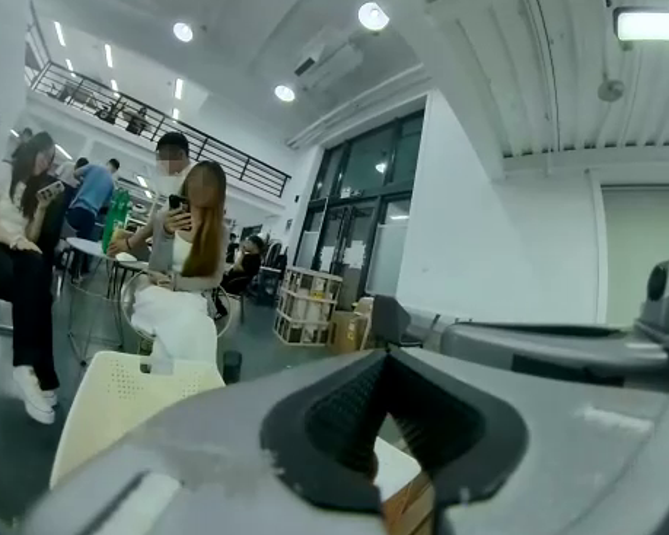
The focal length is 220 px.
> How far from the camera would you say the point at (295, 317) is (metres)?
2.57 metres.
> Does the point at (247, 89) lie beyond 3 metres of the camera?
Yes.
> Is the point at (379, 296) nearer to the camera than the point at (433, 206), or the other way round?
The point at (379, 296).
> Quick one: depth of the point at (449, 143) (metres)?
2.59 metres.
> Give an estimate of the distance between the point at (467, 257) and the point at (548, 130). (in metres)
1.63 metres.
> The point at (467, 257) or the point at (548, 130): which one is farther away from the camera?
The point at (467, 257).
